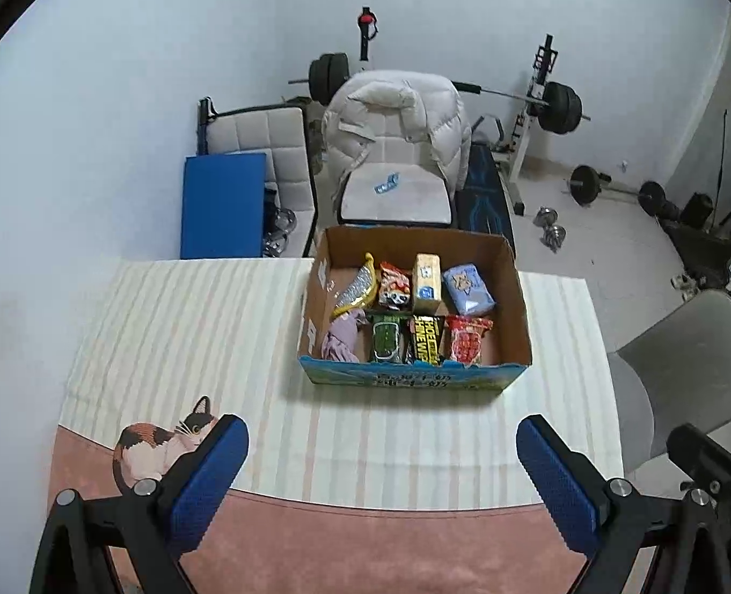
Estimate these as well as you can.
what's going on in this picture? an open cardboard box of small colorful packages sits on a striped tablecloth, with gripper jaws in front and chairs and weights behind.
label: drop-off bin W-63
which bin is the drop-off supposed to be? bin W-63
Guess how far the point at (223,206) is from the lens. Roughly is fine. 0.99 m.
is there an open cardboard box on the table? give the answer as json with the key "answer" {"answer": "yes"}
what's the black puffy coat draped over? the puffy coat is actually white, and it's draped over a chair.
